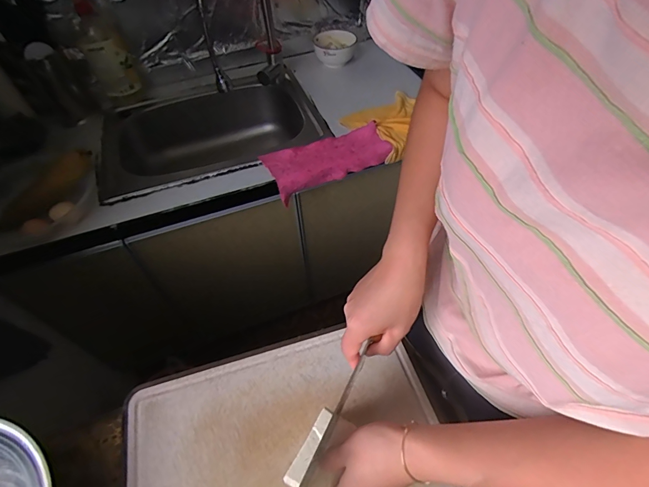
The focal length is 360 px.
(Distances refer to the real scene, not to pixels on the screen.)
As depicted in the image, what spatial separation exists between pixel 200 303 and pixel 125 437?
26.18 inches

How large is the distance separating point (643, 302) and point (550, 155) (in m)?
0.080

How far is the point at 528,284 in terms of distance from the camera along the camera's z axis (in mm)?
219

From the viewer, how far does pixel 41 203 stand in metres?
0.717

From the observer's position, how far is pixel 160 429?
0.464 metres

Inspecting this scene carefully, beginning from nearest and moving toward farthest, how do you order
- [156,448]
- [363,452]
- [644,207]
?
[644,207] → [363,452] → [156,448]

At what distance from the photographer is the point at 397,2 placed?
27.0 centimetres

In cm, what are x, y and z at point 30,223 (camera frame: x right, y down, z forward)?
(-52.8, -3.5, 64.7)

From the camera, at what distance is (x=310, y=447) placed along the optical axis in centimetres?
38.6

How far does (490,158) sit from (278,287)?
102.0 centimetres

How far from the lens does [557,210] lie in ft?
0.593

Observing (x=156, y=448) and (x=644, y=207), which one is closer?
(x=644, y=207)

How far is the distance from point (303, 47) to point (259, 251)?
2.044 feet

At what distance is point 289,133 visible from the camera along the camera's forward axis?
1.100 metres

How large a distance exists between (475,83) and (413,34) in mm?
95

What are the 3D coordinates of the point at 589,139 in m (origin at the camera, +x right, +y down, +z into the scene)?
(0.124, -0.049, 0.168)

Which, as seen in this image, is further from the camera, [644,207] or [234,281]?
[234,281]

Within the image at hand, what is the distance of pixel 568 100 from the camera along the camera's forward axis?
0.176 m

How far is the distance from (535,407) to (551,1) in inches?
12.77

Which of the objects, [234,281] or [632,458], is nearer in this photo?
[632,458]

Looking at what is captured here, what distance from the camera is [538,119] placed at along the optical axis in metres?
0.190

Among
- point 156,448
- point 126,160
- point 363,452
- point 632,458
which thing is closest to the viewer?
point 632,458

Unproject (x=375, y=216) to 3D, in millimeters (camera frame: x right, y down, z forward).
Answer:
(175, -93, 1240)
